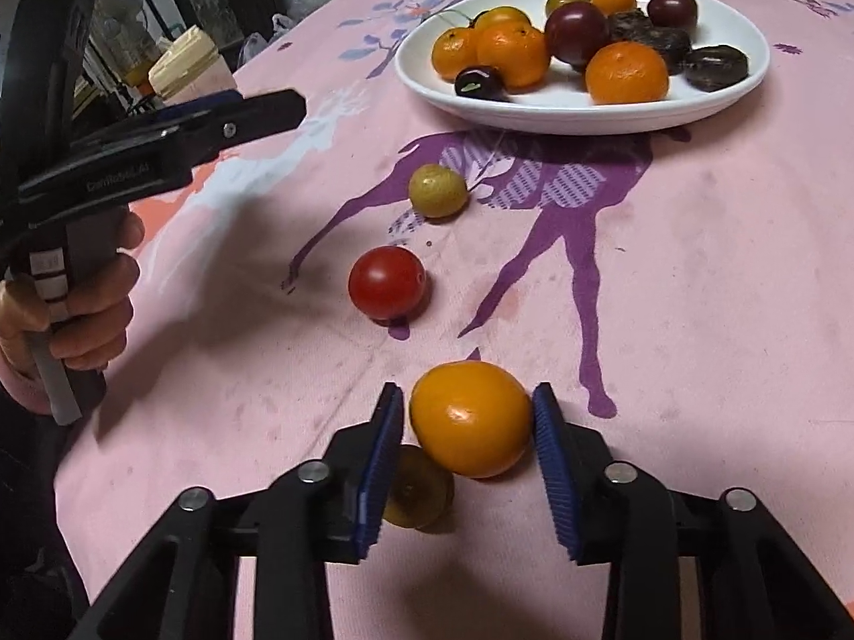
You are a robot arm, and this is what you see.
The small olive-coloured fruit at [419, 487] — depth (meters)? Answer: 0.107 m.
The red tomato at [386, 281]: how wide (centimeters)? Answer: 3.2 cm.
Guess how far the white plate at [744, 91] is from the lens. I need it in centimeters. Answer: 15.1 cm.
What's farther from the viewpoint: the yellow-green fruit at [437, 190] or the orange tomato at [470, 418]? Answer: The yellow-green fruit.
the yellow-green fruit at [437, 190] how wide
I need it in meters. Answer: 0.027 m.
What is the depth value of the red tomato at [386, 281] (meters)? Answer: 0.152 m.
